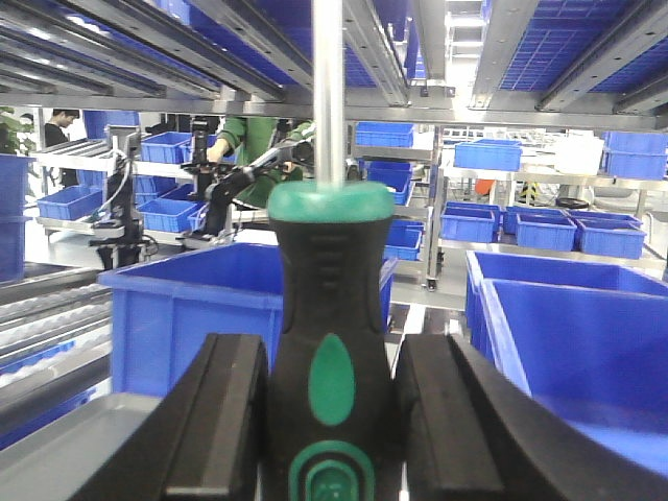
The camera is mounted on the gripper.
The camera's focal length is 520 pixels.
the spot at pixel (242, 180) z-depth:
1.282 m
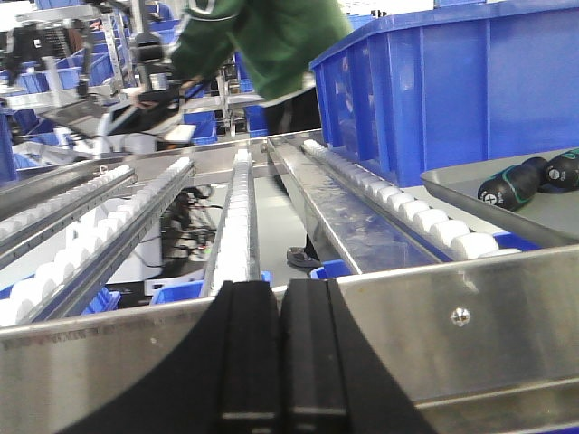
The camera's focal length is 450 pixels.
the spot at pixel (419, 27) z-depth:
0.421 m
